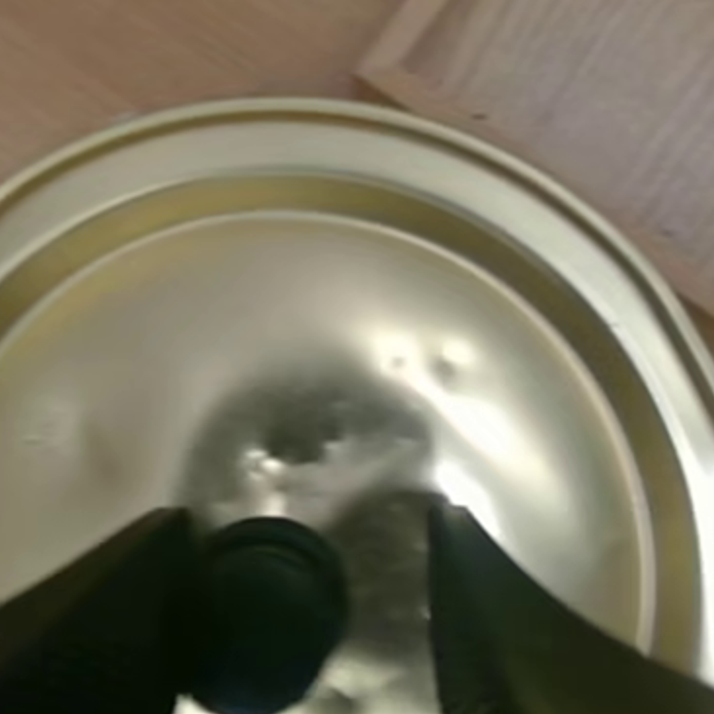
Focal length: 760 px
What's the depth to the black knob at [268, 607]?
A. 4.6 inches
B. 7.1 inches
A
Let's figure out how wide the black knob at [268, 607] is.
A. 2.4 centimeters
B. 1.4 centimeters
A
